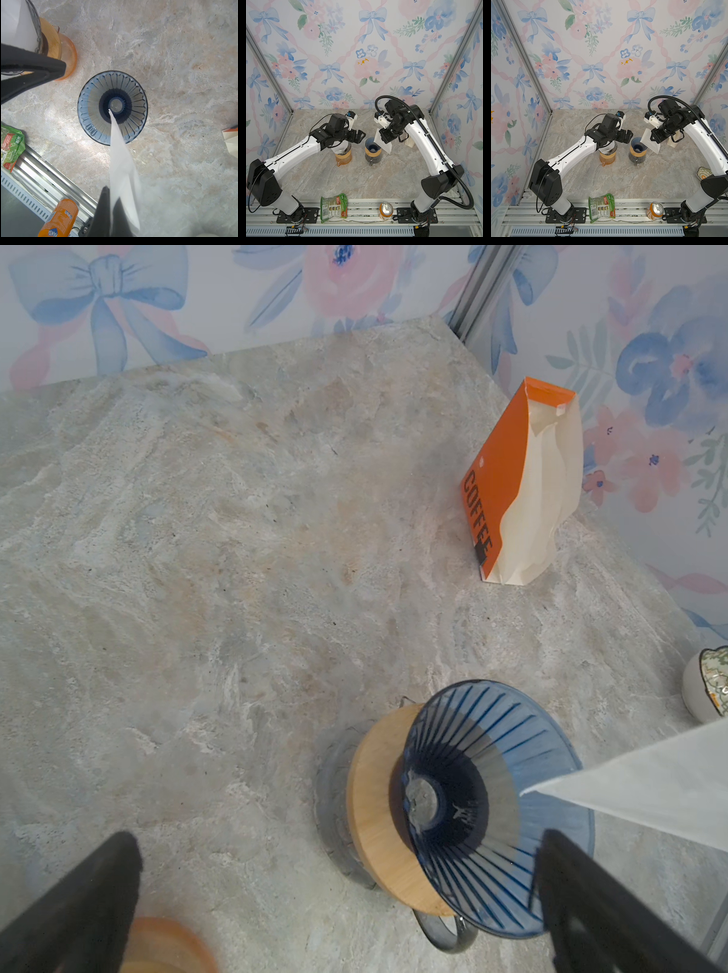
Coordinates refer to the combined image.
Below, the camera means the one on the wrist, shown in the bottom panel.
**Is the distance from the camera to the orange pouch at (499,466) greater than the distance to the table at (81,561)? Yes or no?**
Yes.

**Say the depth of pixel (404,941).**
28.8 centimetres.

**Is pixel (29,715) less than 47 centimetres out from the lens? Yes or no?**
Yes.

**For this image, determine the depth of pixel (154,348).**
41.2 centimetres.

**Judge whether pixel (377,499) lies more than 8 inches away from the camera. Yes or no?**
Yes.

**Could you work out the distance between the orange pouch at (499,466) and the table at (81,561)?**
38.9 centimetres.

